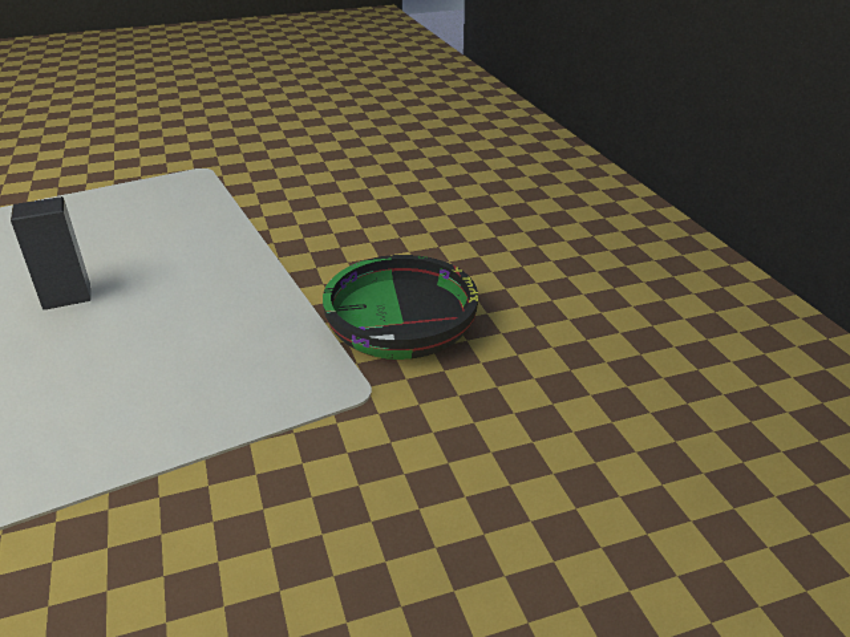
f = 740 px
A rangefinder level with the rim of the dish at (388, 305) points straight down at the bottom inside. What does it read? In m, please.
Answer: 0.012
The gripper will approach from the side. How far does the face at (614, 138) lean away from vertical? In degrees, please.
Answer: 0
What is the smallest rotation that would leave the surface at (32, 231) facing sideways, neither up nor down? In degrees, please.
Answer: 0
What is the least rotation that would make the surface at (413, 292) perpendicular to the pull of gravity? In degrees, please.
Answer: 0
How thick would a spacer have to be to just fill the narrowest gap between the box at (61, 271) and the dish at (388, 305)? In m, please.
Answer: 0.137
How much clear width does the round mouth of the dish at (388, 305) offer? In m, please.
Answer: 0.074
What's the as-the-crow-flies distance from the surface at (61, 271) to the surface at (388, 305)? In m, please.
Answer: 0.181
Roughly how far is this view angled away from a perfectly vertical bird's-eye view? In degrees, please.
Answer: 55
